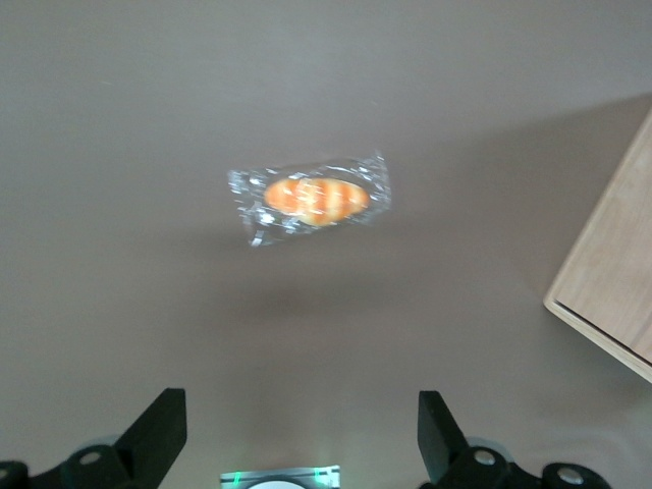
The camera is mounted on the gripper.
For a two-finger grasp, how wide is the wrapped bread roll?
Close to 8.3 cm.
What's the physical length of the wrapped bread roll?
Estimated 19.7 cm.
Give an estimate of the distance between the wrapped bread roll at pixel (x=312, y=199) and the box at pixel (x=610, y=275).
39.2 cm
